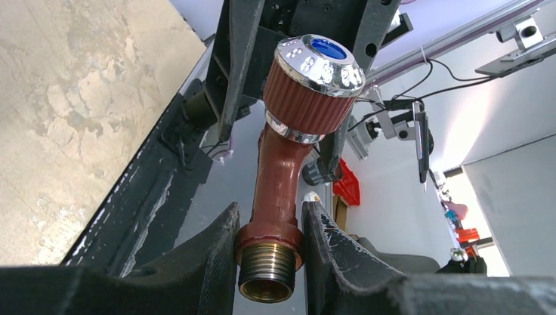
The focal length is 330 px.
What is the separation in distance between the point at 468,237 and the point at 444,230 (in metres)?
0.274

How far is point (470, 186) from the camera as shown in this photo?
9.460ft

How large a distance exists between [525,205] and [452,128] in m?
0.857

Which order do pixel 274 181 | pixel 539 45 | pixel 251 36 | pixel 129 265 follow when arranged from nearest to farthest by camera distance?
pixel 274 181
pixel 251 36
pixel 129 265
pixel 539 45

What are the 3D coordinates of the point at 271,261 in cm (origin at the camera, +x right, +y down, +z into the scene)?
(-0.2, 3.0, 9.6)

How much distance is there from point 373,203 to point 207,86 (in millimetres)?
3049

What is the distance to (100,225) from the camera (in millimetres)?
403

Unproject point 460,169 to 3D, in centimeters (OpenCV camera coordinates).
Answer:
(176.4, 11.7, 302.9)

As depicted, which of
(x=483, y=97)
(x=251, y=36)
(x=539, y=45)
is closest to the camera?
(x=251, y=36)

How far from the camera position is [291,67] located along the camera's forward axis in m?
0.116

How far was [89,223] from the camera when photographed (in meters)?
0.398

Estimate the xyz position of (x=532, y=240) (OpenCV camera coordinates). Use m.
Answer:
(1.984, 0.647, 2.401)

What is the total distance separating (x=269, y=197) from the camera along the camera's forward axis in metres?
0.127

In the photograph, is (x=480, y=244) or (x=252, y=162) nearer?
(x=252, y=162)

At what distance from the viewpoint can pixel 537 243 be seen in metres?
2.377

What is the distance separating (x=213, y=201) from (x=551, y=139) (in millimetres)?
3282

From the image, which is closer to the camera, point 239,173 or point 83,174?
point 83,174

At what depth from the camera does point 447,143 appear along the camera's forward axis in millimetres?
2805

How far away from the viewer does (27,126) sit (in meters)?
0.379

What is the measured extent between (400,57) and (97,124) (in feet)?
2.177

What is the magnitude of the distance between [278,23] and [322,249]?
0.572 feet

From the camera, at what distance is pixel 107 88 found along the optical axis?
1.608ft

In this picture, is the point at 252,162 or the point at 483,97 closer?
the point at 252,162
